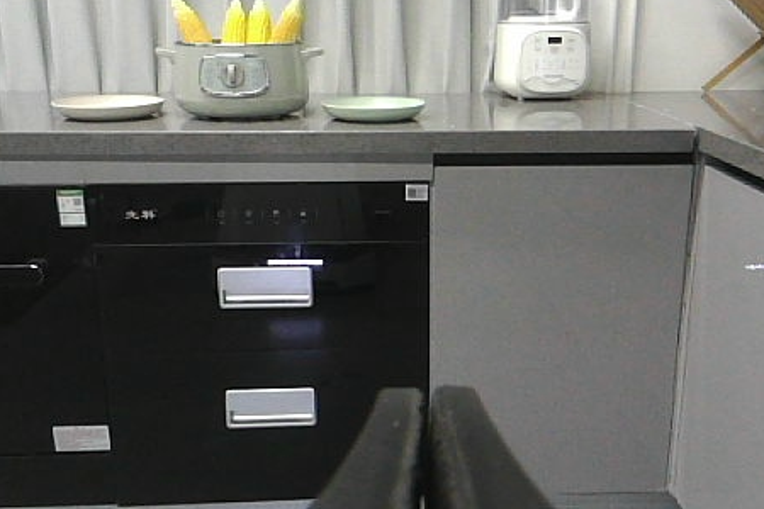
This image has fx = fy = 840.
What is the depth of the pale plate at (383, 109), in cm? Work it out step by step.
Physical span ≈ 17.9 cm
Opposite edges: (325, 109), (421, 109)
Span in pixels = 421 - 325 = 96 px
Depth = focal length · physical span / span in pixels = 840 · 17.9 / 96 = 156.6 cm
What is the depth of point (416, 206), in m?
1.473
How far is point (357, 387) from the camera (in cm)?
156.7
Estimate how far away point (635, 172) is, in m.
1.467
